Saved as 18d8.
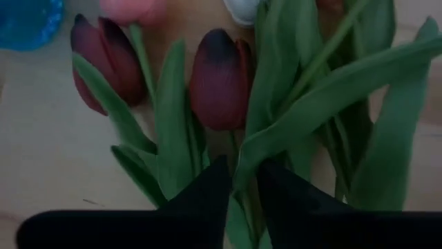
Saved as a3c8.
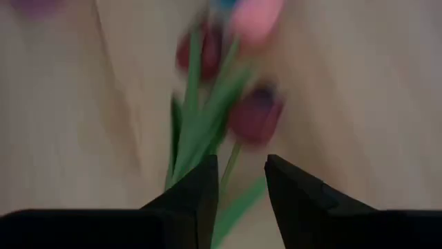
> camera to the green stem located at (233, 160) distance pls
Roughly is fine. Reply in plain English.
I'd say 7 in.
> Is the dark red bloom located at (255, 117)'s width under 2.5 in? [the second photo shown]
Yes.
